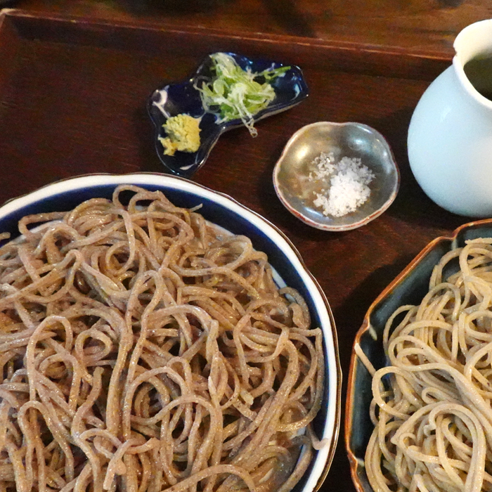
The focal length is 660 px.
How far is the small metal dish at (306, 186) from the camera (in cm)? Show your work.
Endpoints: (273, 176), (398, 176)
True span ≈ 7.5 cm
Apparent span = 398 - 273 = 125 px
Distance from the camera = focal length · true span / apparent span = 660 · 7.5 / 125 = 39.6 cm
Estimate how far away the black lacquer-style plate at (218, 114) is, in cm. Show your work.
Endpoints: (158, 158), (299, 68)
True span ≈ 10.3 cm
Apparent span = √((299 - 158)² + (158 - 68)²) = 167 px
Distance from the camera = focal length · true span / apparent span = 660 · 10.3 / 167 = 40.7 cm
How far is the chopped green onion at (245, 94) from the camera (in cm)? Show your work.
Endpoints: (202, 105), (291, 67)
True span ≈ 5.9 cm
Apparent span = √((291 - 202)² + (105 - 67)²) = 97 px
Distance from the camera = focal length · true span / apparent span = 660 · 5.9 / 97 = 40.1 cm
